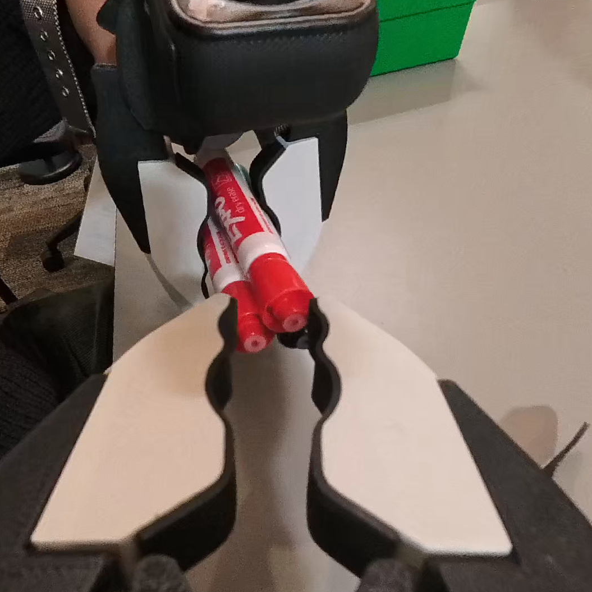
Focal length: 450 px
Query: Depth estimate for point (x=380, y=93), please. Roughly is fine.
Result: 46 centimeters or so.
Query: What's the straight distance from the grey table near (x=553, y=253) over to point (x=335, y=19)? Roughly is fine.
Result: Roughly 26 centimeters.
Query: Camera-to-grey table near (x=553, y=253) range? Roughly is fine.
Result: It's 29 centimeters away.
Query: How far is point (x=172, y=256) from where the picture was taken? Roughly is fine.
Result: Roughly 20 centimeters from the viewpoint.
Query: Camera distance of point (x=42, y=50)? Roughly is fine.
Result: 21 centimeters, roughly.
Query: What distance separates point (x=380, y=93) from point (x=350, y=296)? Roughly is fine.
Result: 27 centimeters or so.
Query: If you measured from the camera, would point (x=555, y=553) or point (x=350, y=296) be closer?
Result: Point (x=555, y=553), it seems.
